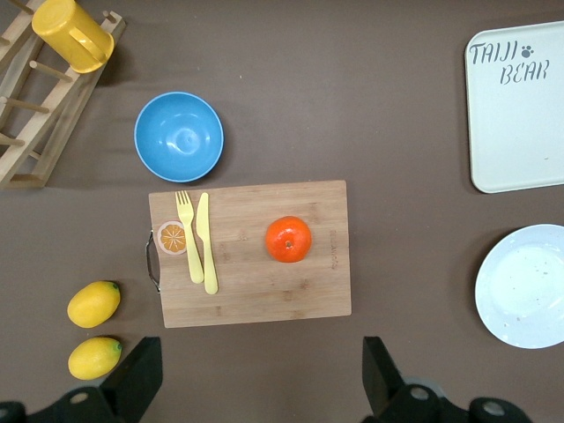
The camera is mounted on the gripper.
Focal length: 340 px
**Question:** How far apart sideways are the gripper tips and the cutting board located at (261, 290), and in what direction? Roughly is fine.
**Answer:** 3cm left

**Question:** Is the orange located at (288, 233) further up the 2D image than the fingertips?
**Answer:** yes

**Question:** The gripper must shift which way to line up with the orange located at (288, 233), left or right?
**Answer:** right

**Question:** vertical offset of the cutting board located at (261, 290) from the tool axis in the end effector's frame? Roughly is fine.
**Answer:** 10cm down

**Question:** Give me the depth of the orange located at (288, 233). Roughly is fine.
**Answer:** 52cm

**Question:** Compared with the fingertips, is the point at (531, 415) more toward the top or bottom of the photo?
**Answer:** bottom

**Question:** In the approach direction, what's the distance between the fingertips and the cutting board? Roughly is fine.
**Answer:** 42cm

